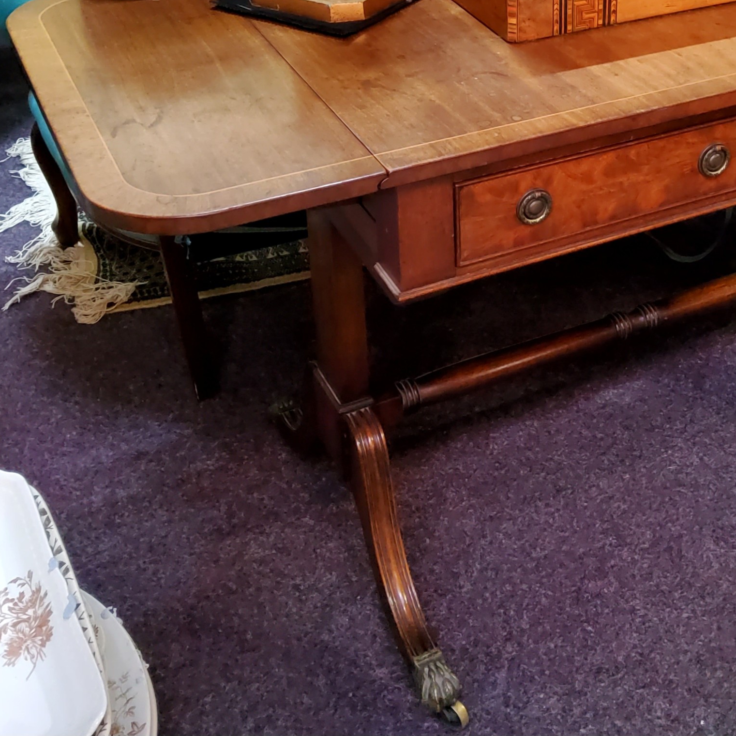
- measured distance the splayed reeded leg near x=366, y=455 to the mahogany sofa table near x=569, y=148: 0.5 m.
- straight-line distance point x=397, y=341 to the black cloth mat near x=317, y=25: 0.8 m.
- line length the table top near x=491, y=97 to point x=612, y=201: 0.2 m.
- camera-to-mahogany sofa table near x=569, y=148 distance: 1.8 m.
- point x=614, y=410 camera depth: 2.5 m.
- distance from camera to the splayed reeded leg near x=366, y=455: 2.1 m.
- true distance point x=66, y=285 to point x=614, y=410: 0.9 m.
